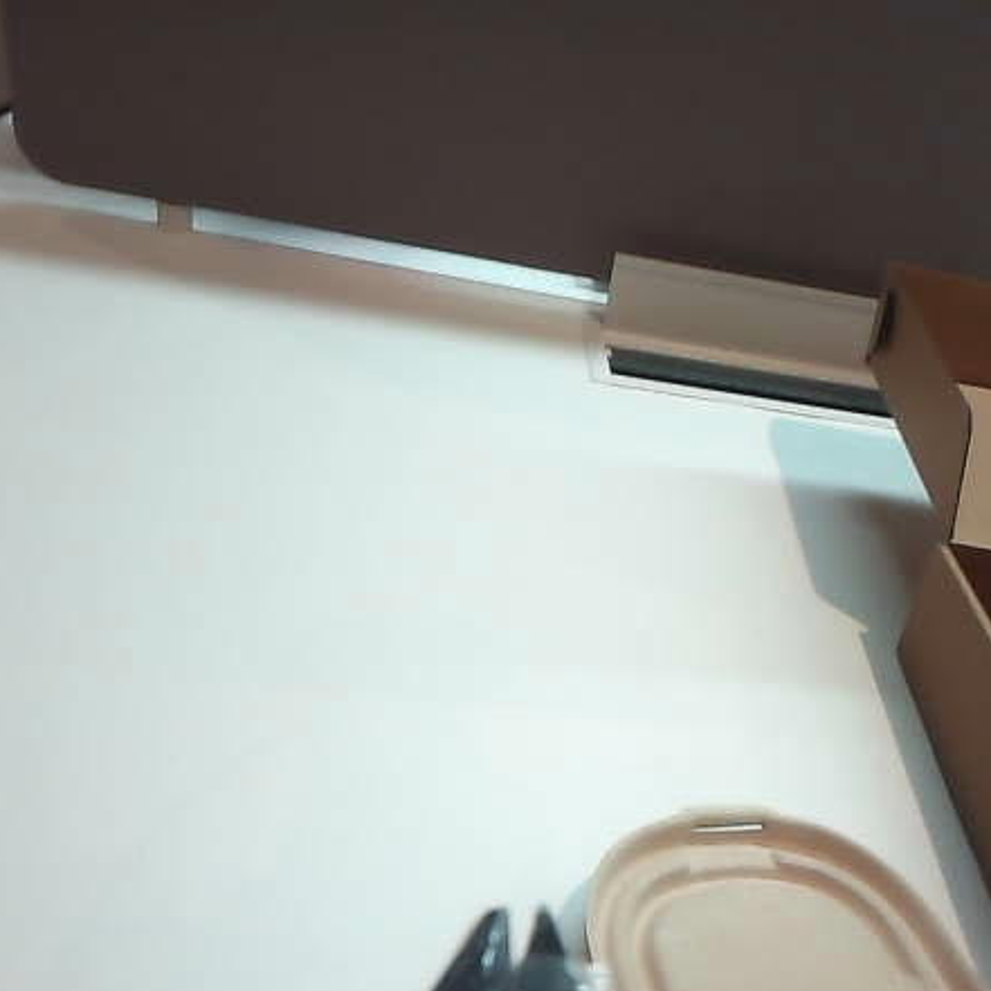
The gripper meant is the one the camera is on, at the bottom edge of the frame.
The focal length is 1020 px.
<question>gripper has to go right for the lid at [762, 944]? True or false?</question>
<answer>True</answer>
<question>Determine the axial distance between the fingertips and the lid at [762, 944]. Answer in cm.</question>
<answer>Still 15.5 cm.</answer>
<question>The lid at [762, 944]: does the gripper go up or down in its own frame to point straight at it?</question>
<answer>It's down.</answer>
